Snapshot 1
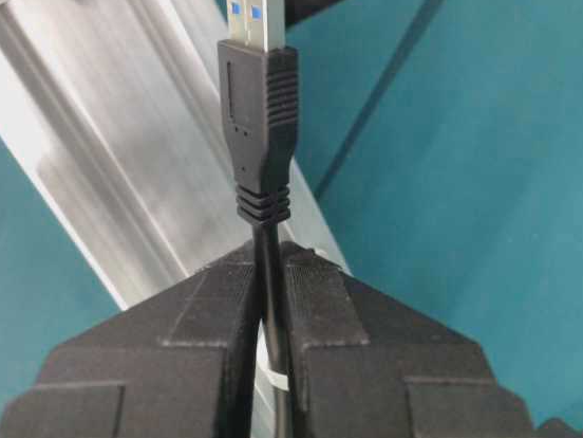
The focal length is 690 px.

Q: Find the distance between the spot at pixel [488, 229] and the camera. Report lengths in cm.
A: 24.7
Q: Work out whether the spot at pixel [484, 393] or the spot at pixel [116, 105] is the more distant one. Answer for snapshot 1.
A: spot at pixel [116, 105]
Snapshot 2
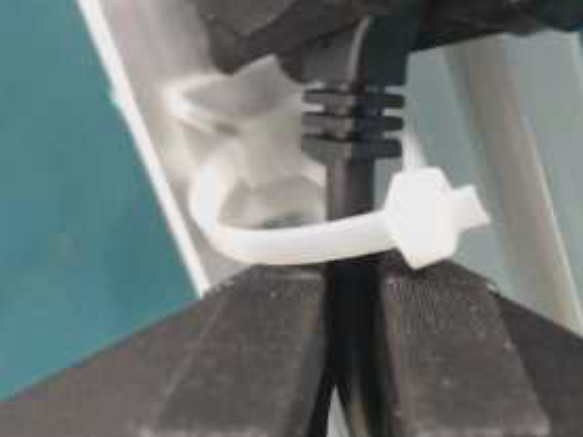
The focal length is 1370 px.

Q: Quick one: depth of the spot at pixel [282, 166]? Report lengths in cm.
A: 16.6
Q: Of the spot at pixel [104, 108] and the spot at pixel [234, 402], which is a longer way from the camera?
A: spot at pixel [104, 108]
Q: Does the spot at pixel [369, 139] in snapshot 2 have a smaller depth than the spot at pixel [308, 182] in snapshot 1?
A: Yes
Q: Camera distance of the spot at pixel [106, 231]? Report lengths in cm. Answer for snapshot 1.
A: 17.8
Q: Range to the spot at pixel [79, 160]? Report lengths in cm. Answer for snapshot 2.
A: 20.0
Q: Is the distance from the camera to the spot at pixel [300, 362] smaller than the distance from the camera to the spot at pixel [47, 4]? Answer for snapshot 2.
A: Yes
